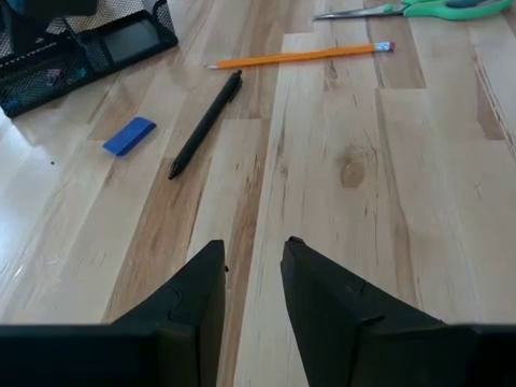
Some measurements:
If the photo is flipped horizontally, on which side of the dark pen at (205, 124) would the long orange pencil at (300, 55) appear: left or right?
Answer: left
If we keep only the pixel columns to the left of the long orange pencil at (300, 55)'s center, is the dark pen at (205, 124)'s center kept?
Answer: yes
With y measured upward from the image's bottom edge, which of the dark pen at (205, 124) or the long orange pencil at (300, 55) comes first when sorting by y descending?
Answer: the long orange pencil
